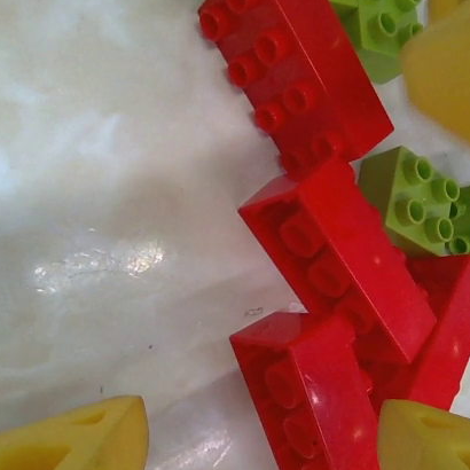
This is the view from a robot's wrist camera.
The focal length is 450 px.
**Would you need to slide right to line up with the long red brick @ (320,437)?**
Yes.

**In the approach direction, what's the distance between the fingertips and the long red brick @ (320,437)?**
Approx. 1.5 centimeters.

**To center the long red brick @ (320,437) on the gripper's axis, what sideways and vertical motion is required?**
Right 1.5 centimeters, then down 2.1 centimeters.

